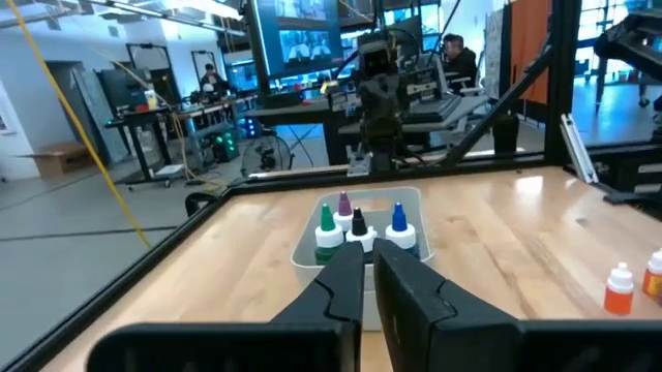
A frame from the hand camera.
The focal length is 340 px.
- approach-axis distance from the gripper tips to the small pale-grey rectangular plastic bin located at x=380, y=218: 34.1cm
- TCP lateral offset to the small pale-grey rectangular plastic bin located at x=380, y=218: 5.5cm right
- wrist image vertical delta from the tool axis to the orange-tinted bottle located at x=619, y=293: 13.7cm down
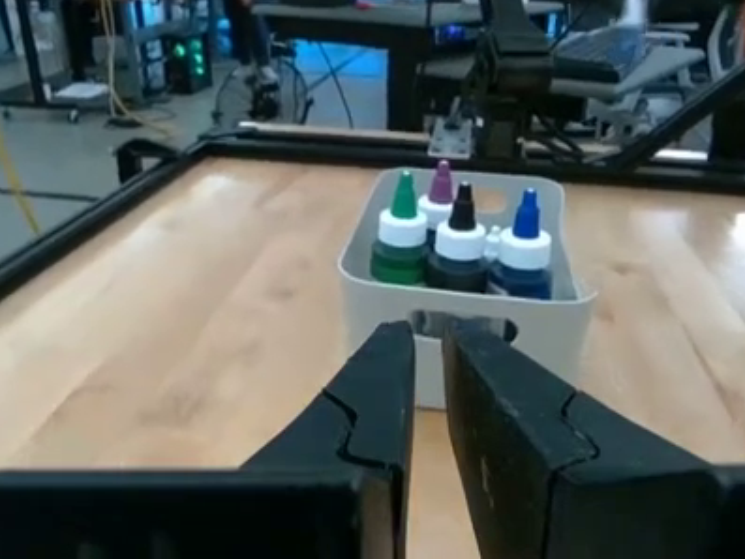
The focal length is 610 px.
- approach-axis distance from the gripper tips to the small bottle located at x=400, y=248: 22.6cm
